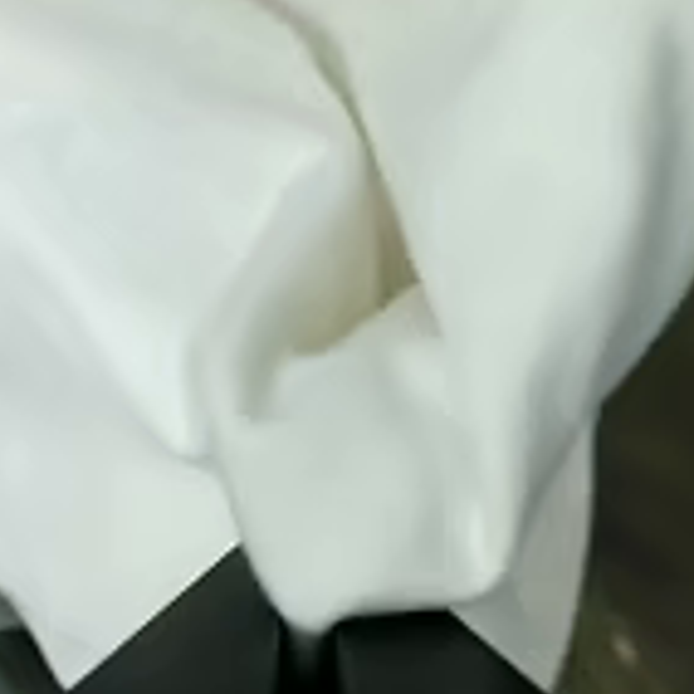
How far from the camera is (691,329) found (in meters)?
0.210

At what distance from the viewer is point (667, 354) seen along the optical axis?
8.45 inches

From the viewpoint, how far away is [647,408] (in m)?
0.219

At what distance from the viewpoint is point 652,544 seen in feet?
0.731

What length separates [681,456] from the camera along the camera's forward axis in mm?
215
